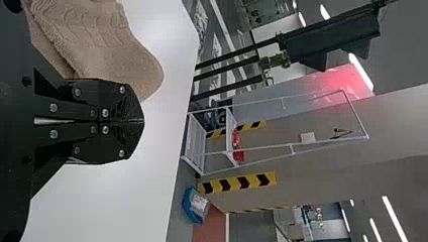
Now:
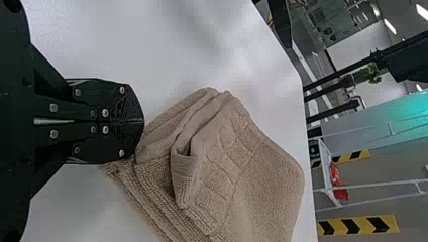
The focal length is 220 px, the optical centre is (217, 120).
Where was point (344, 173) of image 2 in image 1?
[245, 139]
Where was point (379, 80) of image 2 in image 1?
[288, 66]
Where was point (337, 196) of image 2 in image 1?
[235, 157]
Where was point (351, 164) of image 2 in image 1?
[251, 132]
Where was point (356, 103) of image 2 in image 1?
[261, 78]
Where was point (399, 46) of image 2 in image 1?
[296, 32]
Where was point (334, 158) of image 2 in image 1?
[238, 127]
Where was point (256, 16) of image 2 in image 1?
out of view
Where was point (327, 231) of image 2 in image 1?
[225, 187]
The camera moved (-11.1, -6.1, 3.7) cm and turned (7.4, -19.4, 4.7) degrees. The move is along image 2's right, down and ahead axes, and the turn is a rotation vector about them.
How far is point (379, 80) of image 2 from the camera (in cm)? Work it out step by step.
Match in image 1: (288, 66)
Lens distortion: small
With the camera's turn undone = (288, 66) rotated by (-7.4, 19.4, -4.7) degrees = (376, 79)
Parallax in x = 376 - 379 = -3 px, too small to triangulate
Estimated depth ≈ 901.9 cm
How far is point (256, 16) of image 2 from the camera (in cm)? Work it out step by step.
Match in image 1: out of view, so can't triangulate
Estimated depth ≈ 66.2 cm
